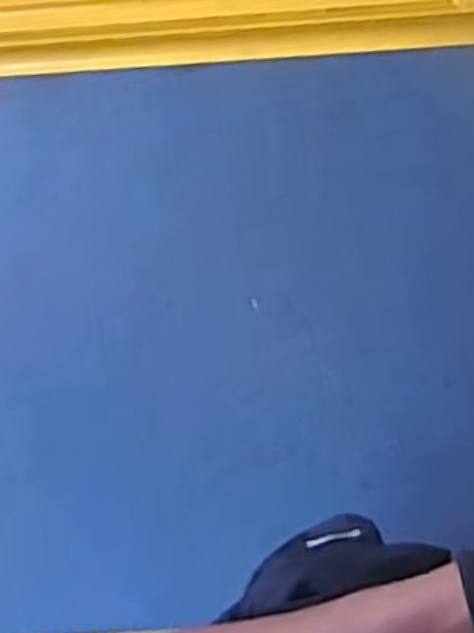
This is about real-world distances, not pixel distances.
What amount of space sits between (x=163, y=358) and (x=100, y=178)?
0.340 meters

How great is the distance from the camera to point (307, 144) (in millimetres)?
1628

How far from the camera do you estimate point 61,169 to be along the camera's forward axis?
1.635m

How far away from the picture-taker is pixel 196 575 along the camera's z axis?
5.058ft

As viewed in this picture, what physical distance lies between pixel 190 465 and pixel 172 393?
12.0 cm

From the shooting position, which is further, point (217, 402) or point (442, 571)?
point (217, 402)

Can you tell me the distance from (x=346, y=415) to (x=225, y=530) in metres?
0.266

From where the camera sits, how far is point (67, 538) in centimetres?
157.7

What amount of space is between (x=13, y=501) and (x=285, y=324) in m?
0.532

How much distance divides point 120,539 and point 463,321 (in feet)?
2.191

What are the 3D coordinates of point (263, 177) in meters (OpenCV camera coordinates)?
(0.047, -0.249, 1.627)

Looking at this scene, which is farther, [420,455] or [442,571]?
[420,455]

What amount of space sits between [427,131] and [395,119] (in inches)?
2.52

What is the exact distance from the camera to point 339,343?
5.086 ft

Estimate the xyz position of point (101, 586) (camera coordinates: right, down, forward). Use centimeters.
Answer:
(-21.4, 42.5, 155.6)

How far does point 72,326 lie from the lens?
1.606 m

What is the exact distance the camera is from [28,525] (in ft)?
5.190

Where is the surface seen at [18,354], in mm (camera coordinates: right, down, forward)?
(-372, 61, 1612)

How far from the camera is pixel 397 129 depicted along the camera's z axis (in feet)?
5.203

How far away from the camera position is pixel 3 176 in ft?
5.377

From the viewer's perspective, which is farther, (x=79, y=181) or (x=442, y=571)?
(x=79, y=181)
